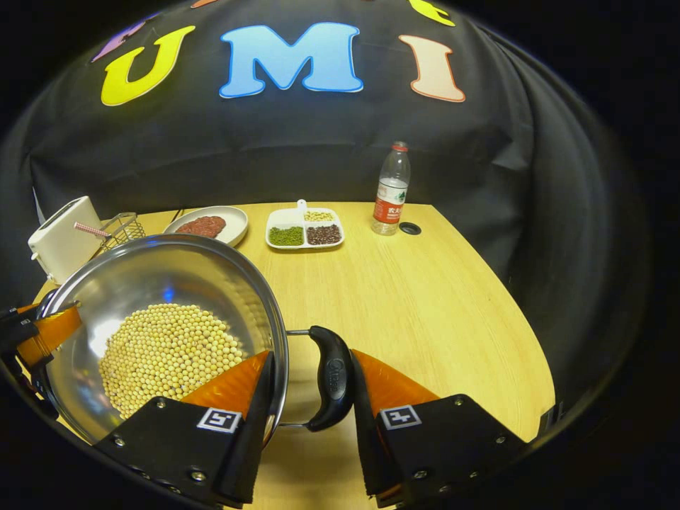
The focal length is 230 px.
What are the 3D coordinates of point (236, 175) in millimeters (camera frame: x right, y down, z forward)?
(-256, -236, 506)

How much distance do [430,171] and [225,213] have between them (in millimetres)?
550

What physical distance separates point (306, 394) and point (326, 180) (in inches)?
20.58

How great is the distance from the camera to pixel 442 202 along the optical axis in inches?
24.21

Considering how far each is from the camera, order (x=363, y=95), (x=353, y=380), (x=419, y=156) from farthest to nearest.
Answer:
(x=419, y=156) > (x=363, y=95) > (x=353, y=380)

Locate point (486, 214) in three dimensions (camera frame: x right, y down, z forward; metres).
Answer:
(0.461, -0.140, 0.593)

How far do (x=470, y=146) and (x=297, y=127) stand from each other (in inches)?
18.43

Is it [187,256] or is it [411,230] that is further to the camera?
[411,230]

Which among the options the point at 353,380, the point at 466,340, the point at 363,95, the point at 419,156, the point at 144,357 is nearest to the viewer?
the point at 353,380

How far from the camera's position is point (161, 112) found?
32.2 cm

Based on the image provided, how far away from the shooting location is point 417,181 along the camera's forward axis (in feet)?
1.877

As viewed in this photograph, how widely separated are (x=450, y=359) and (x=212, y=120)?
2.291ft

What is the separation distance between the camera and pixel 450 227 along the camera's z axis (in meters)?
0.536

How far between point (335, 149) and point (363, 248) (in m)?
0.285

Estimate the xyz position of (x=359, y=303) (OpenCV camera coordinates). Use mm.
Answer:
(30, 80, 326)

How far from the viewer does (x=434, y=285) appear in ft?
1.190

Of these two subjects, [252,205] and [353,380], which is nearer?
[353,380]

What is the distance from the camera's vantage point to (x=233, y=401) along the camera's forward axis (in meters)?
0.069

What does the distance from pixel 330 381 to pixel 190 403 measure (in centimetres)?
6.8

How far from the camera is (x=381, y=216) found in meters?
0.459

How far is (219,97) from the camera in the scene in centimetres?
35.0

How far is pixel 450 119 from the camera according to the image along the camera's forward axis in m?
0.443

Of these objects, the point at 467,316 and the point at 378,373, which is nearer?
the point at 378,373
